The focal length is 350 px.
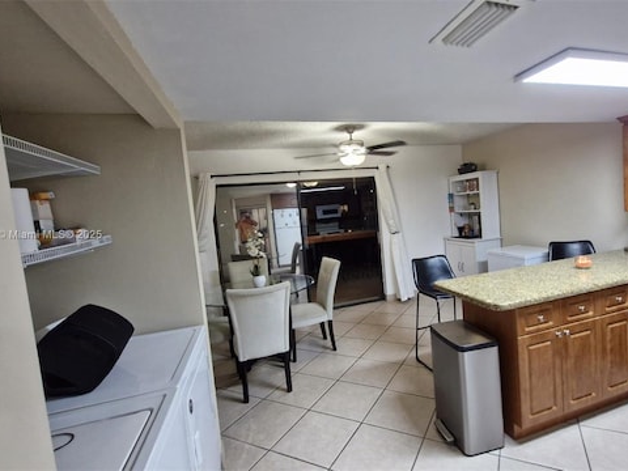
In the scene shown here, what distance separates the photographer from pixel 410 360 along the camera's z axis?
3155mm

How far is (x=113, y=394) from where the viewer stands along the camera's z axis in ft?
4.56

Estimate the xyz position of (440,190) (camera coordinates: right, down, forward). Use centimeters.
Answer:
(194, -69, 520)

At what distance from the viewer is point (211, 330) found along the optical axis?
11.8 feet

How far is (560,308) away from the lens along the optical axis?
1886 millimetres

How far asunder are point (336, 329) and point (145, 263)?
8.94 feet

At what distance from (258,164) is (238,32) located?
350cm

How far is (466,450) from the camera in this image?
6.26 ft

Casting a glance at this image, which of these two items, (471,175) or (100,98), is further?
(471,175)

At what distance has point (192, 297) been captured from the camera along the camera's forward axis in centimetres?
205

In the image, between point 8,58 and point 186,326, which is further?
point 186,326

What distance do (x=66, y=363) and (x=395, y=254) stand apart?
164 inches

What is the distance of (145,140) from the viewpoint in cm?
195

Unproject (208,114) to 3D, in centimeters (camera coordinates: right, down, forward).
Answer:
(-60, -70, 215)

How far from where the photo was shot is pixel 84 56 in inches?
45.4

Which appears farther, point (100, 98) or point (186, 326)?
point (186, 326)

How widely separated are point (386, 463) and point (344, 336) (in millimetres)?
1997

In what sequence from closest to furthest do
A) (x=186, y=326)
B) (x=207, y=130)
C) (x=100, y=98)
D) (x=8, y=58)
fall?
(x=8, y=58) → (x=100, y=98) → (x=186, y=326) → (x=207, y=130)

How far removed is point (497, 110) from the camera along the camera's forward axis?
229 cm

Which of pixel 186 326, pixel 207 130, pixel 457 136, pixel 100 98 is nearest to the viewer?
pixel 100 98

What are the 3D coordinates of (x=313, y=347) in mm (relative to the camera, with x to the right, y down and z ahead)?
(15, 1187, 3792)

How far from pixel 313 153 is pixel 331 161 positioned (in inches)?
10.4

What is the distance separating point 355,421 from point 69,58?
2.42m
